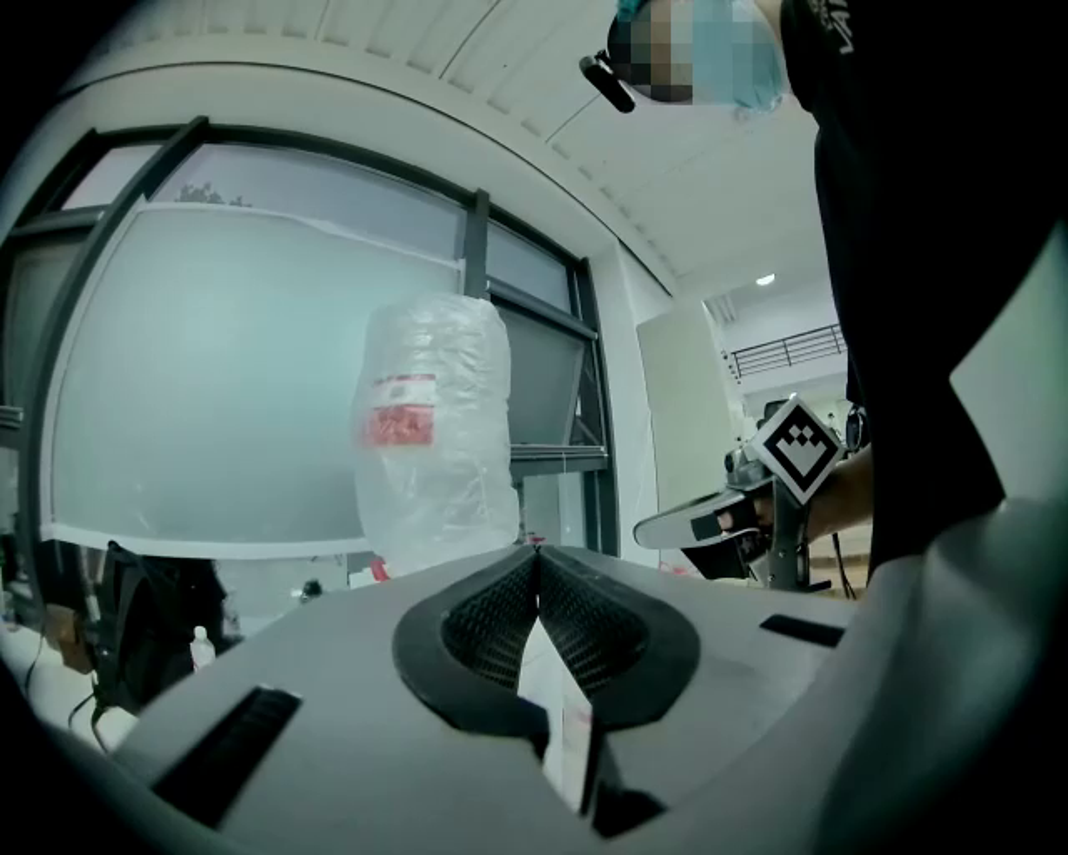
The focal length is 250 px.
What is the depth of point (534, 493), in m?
2.08
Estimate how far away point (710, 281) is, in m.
2.34
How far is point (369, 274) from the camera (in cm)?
88.4
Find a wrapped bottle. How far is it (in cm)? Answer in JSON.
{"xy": [436, 436], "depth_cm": 35.1}
